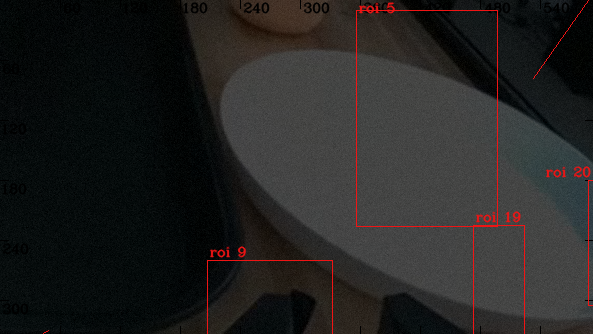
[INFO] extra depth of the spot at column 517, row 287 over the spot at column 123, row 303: 9 cm
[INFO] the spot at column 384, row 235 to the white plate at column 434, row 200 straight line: 6 cm
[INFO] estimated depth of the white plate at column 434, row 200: 42 cm
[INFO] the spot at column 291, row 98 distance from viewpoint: 45 cm
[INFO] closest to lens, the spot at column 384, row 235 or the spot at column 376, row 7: the spot at column 384, row 235
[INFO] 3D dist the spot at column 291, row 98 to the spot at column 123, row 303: 21 cm
